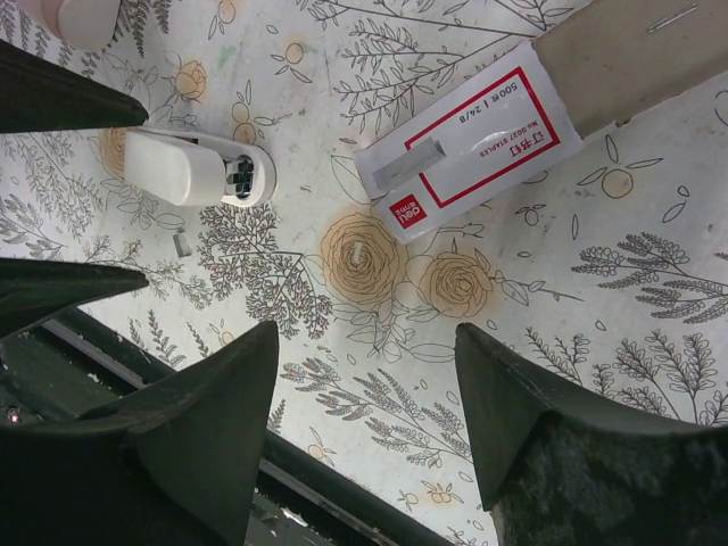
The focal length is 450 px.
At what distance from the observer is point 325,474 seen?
227 mm

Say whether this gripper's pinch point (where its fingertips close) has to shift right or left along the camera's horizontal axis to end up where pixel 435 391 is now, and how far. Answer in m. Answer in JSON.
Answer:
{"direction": "right", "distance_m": 0.029}

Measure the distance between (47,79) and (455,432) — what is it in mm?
208

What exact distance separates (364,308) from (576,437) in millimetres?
135

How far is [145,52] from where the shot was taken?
213mm

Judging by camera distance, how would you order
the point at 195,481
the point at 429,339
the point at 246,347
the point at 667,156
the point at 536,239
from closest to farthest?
the point at 195,481 → the point at 246,347 → the point at 667,156 → the point at 536,239 → the point at 429,339

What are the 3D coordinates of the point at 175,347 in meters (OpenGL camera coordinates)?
(-0.109, -0.039, -0.251)

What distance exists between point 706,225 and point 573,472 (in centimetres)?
11.3

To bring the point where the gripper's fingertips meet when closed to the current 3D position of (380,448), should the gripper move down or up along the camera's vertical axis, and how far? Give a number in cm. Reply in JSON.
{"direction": "down", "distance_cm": 6.1}

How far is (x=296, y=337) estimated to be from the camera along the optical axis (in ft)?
0.70

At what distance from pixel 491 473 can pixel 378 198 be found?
94mm

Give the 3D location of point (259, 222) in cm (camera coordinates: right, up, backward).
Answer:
(-5.0, 2.6, -20.7)

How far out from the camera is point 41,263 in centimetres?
14.6

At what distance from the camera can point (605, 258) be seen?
15.0cm

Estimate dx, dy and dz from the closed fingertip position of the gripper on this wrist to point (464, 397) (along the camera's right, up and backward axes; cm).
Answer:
(3.0, -1.8, 1.3)

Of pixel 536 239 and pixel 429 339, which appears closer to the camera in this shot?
pixel 536 239

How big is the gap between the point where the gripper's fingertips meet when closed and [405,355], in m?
0.05

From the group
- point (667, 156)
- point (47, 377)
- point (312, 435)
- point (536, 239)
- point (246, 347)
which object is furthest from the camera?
point (47, 377)

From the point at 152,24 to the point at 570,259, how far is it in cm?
21.3

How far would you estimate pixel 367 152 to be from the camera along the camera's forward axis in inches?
6.26

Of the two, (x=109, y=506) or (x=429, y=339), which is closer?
(x=109, y=506)

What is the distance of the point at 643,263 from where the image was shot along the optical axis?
0.15 meters

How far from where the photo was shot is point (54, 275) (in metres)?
0.15

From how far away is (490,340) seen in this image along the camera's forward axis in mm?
122

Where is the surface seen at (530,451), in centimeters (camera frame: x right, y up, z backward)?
(3.0, -3.1, -8.1)

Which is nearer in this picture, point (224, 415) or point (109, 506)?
point (109, 506)

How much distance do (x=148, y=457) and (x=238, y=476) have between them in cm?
4.7
